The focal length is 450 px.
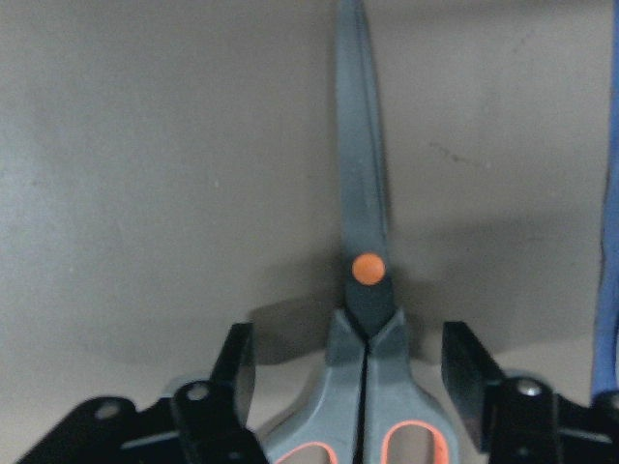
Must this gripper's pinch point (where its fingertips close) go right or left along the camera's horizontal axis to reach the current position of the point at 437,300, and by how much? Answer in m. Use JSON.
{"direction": "right", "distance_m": 0.029}

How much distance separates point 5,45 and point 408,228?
131 mm

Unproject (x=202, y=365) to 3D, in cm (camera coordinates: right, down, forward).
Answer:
(-4.0, 4.7, 15.9)

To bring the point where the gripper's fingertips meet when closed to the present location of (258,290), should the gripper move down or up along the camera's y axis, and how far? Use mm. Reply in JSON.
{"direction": "up", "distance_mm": 19}

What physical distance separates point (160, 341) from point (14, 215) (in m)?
0.062

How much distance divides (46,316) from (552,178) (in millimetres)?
172

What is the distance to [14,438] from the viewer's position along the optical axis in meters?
0.166

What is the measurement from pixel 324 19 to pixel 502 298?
106mm

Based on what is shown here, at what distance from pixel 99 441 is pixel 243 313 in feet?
0.224

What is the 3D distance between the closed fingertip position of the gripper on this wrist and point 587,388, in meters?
0.089

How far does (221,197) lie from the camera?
142 millimetres

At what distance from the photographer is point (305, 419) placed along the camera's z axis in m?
0.155

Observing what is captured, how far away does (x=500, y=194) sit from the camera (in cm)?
14.4

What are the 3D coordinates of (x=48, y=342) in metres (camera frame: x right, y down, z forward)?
(-0.092, 0.039, 0.155)

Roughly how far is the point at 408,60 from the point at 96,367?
145 mm

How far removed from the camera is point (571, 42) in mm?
132

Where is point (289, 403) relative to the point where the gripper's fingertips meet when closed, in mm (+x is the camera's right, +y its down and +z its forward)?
(-22, 24, 5)

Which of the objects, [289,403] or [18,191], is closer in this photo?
[18,191]

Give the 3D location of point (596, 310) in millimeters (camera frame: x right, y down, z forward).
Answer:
(96, 28, 156)

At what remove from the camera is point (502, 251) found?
0.490 feet

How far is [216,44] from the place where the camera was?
0.130 m

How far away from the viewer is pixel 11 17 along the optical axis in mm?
127

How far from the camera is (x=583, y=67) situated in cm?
13.4

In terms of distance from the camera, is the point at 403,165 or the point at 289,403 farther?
the point at 289,403
